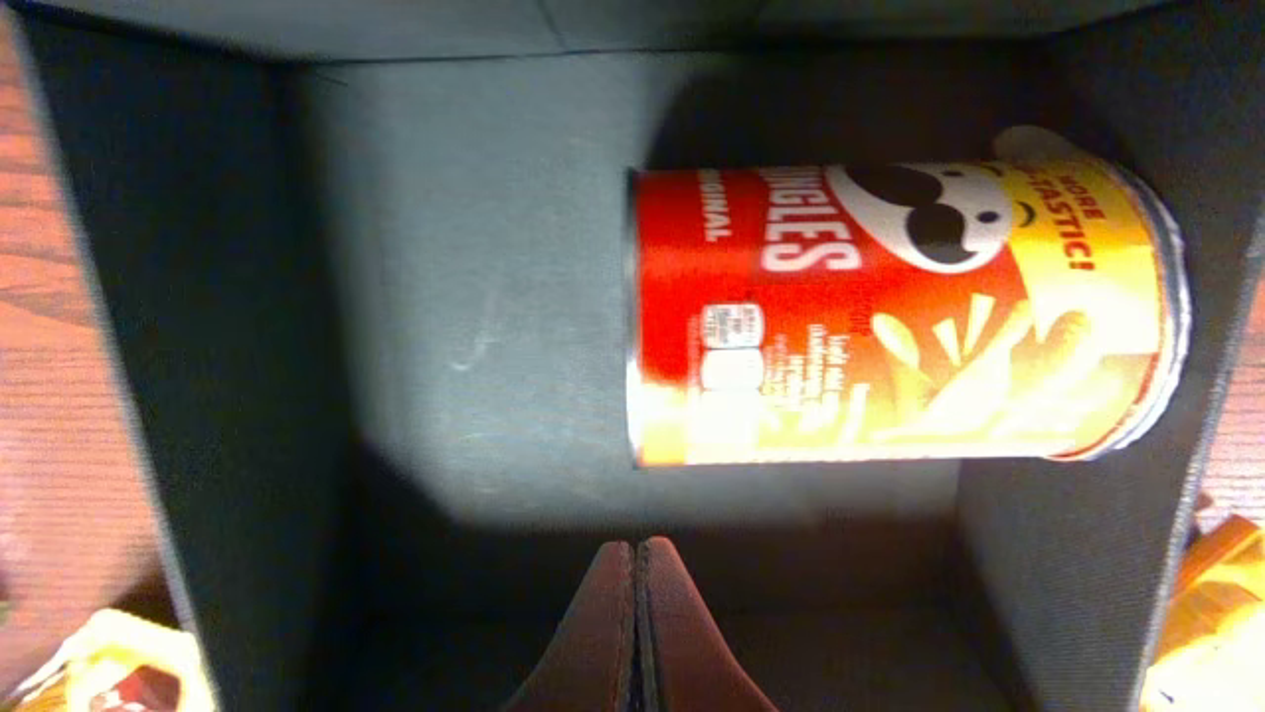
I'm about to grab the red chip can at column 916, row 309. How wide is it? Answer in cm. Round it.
6 centimeters.
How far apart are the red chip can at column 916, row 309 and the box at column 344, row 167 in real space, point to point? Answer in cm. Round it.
15 centimeters.
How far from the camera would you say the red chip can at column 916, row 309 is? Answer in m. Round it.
0.12 meters.
